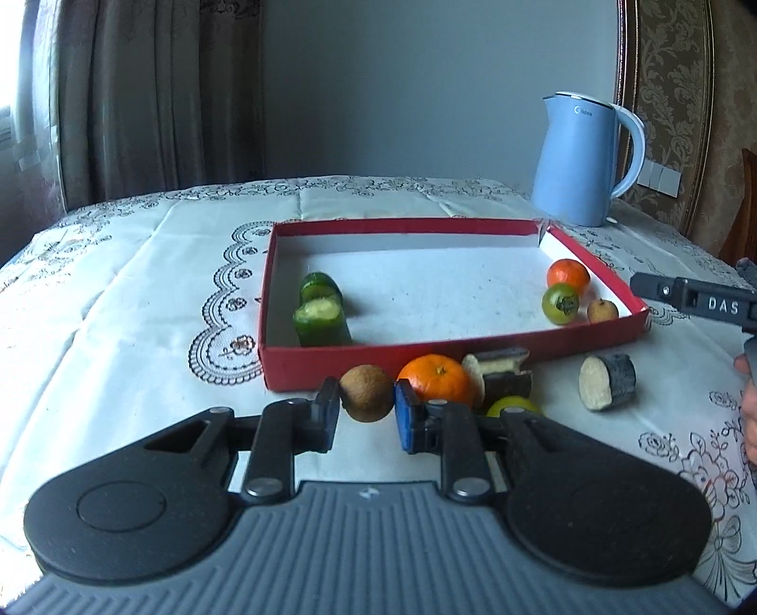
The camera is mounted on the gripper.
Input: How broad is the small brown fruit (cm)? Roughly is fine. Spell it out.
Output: Two centimetres.
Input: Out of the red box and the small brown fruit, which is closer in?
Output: The small brown fruit.
